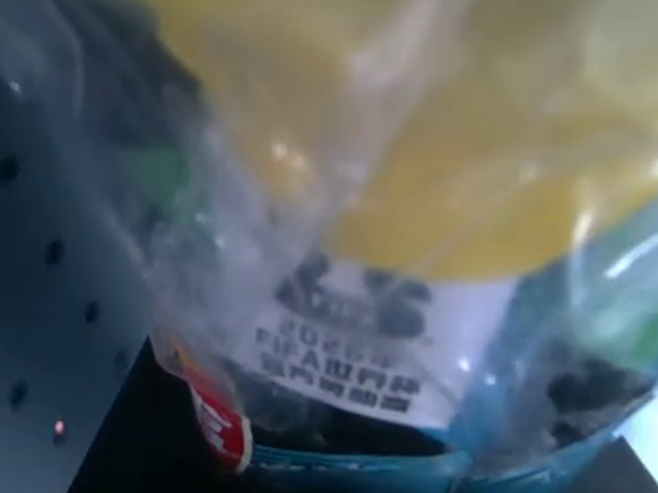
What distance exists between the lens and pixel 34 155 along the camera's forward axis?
0.348 ft

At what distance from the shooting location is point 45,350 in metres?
0.13

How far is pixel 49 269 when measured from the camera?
0.12 m

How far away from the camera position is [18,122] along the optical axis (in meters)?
0.10

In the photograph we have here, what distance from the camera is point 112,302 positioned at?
0.479ft

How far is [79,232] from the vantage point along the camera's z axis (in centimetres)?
12.5

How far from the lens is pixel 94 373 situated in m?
0.15

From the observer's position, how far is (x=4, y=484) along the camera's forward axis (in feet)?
0.43

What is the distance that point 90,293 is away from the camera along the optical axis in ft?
0.45

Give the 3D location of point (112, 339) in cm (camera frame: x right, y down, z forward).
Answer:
(-5.8, 2.5, 15.2)
